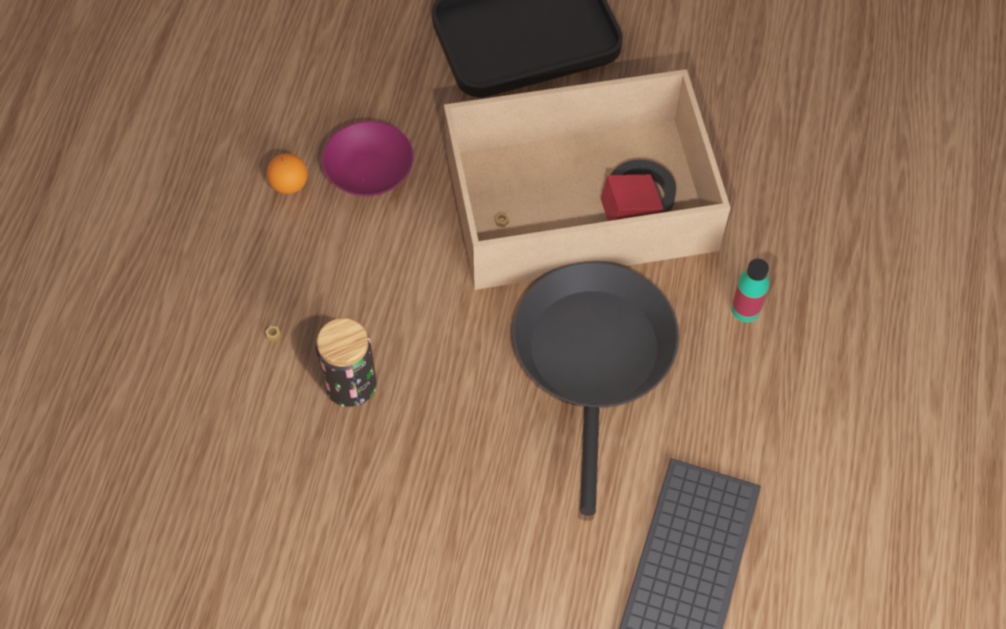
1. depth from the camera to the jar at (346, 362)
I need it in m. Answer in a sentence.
It's about 1.94 meters away.
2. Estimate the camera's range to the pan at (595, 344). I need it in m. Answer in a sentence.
It's about 2.11 meters away.
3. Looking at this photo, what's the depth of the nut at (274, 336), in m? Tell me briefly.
Looks like 2.11 meters.
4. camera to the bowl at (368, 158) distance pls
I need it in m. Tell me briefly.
Estimated at 2.27 meters.
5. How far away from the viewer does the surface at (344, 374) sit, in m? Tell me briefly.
Approximately 1.97 meters.
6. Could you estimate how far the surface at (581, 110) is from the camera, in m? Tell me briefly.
Approximately 2.24 meters.
